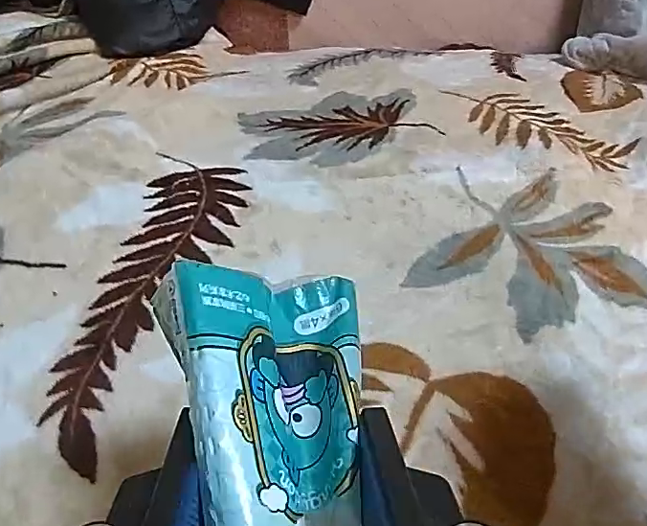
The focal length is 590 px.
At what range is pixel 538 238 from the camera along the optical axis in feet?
1.072

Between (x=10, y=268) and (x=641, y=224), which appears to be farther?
(x=641, y=224)

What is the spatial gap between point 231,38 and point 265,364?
23.93 inches

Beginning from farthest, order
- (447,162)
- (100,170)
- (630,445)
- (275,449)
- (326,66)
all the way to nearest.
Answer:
(326,66) > (447,162) > (100,170) > (630,445) > (275,449)

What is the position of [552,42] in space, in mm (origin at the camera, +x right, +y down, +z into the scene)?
(317, -300, 725)

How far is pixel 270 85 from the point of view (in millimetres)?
513

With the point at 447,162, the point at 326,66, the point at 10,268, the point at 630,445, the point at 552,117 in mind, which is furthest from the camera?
the point at 326,66

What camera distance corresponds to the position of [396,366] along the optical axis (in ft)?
0.788

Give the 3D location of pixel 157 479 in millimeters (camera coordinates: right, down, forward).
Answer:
(-28, 37, 94)

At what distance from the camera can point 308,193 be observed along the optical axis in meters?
0.352

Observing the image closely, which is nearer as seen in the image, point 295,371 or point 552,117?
point 295,371

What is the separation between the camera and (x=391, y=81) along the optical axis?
51.5 cm

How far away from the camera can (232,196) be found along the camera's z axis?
1.128 ft

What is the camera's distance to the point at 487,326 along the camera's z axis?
0.863ft

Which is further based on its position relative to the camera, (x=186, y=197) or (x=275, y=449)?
(x=186, y=197)

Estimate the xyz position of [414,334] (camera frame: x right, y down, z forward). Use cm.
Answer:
(4.1, 3.2, 25.8)

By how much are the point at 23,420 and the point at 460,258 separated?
0.740 ft

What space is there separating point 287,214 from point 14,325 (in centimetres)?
16.2

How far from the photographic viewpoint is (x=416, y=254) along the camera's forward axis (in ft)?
1.013

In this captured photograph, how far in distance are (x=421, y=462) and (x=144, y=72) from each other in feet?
1.439

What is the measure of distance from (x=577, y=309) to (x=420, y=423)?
4.53 inches

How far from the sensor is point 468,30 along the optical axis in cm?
69.3

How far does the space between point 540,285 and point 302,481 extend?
0.725ft
